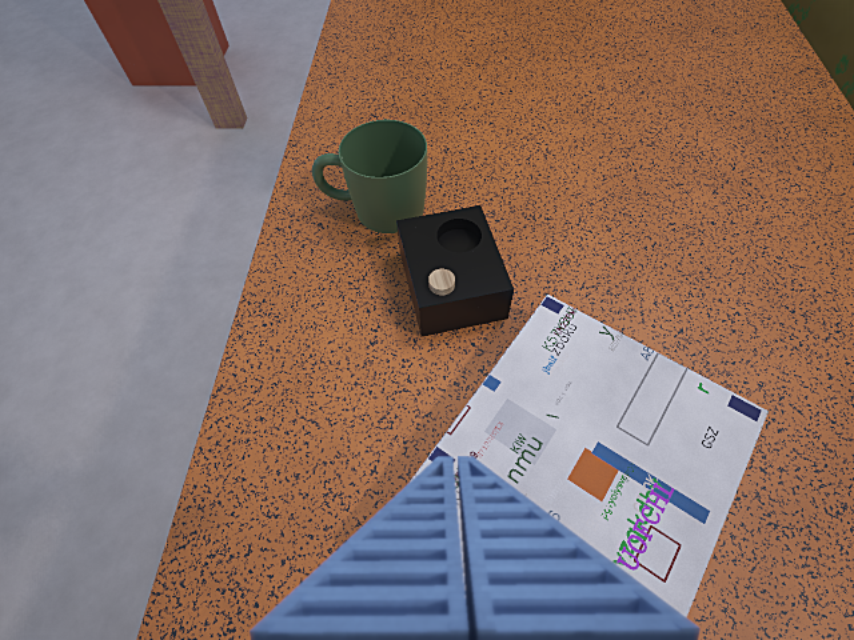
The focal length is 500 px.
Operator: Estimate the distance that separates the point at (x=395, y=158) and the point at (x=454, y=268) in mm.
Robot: 150
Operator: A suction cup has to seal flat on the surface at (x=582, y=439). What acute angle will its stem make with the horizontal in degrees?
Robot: 90
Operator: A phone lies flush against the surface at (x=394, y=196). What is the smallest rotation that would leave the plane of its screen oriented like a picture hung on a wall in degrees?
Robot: 3
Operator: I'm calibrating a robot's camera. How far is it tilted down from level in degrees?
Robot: 58
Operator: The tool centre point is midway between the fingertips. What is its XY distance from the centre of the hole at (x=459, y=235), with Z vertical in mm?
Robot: 240
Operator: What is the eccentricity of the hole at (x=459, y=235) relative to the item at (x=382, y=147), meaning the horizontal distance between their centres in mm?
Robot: 96
